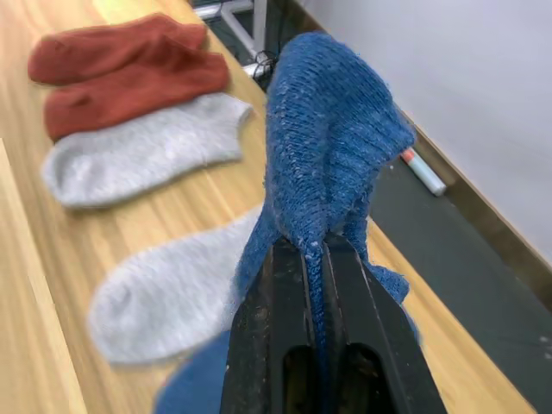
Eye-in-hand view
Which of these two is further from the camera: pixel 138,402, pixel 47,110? pixel 47,110
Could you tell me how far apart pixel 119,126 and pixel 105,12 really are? 22.1cm
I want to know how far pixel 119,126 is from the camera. 30.3cm
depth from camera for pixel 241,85 36.7cm
